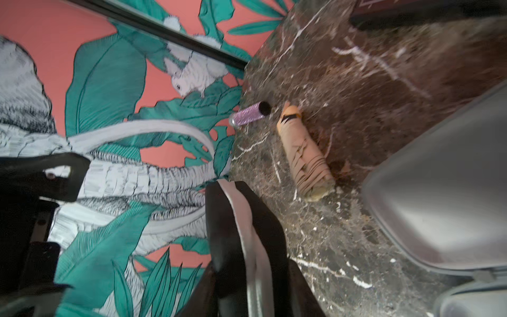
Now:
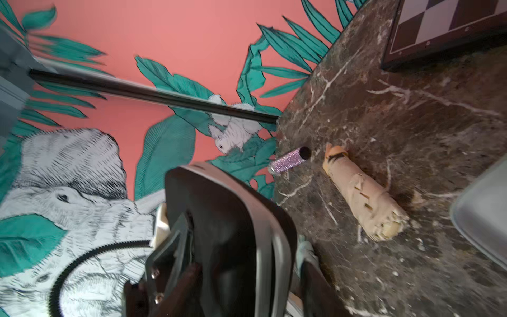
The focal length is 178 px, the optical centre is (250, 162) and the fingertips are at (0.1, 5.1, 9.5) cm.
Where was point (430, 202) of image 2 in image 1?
[355, 172]
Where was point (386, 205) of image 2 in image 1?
[319, 171]
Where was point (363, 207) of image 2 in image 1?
[300, 171]
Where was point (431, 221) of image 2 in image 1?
[351, 189]
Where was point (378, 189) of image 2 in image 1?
[317, 155]
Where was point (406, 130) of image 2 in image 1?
[355, 99]
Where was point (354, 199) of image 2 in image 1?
[294, 162]
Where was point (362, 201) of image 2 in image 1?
[300, 165]
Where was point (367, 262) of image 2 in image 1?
[297, 218]
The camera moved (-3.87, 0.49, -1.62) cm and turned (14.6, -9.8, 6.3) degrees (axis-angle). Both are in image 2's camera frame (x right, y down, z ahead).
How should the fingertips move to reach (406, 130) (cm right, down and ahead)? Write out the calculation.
Match in image 1: (355, 99)
Lens distortion: small
With the camera's turn undone = (355, 99) rotated by (-14.6, 9.8, -6.3) degrees = (386, 129)
Parallax in x = 386 - 406 = -20 px
Pixels from centre = 386 - 250 = 136 px
Depth = (focal length * move right - pixels from centre * move ahead) / parallax = (178 * (-3.87) - 136 * (-1.62)) / (-20) = (-688.86 - (-220.32)) / (-20) = -468.54 / (-20) = 23.4 cm
Right of the camera = (x - centre x) * depth / focal length = (406 - 250) * 23.4 / 178 = 20.5 cm
Down from the camera = (y - centre y) * depth / focal length = (130 - 162) * 23.4 / 178 = -4.2 cm
From the fingertips = (right, down, depth) - fingertips = (20.5, -4.2, 23.4) - (0.1, 5.1, 9.5) = (20.4, -9.3, 13.9) cm
Would the fingertips close on that exact spot? no
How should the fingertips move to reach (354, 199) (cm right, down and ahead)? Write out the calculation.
Match in image 1: (294, 162)
Lens distortion: small
With the camera's turn undone = (294, 162) rotated by (-14.6, 9.8, -6.3) degrees = (332, 203)
Parallax in x = 332 - 354 = -22 px
Pixels from centre = 332 - 250 = 82 px
Depth = (focal length * move right - pixels from centre * move ahead) / parallax = (178 * (-3.87) - 82 * (-1.62)) / (-22) = (-688.86 - (-132.84)) / (-22) = -556.02 / (-22) = 25.3 cm
Right of the camera: about 14.8 cm
Down from the camera: about 4.8 cm
From the fingertips = (right, down, depth) - fingertips = (14.8, 4.8, 25.3) - (0.1, 5.1, 9.5) = (14.7, -0.3, 15.8) cm
Would the fingertips close on that exact spot? no
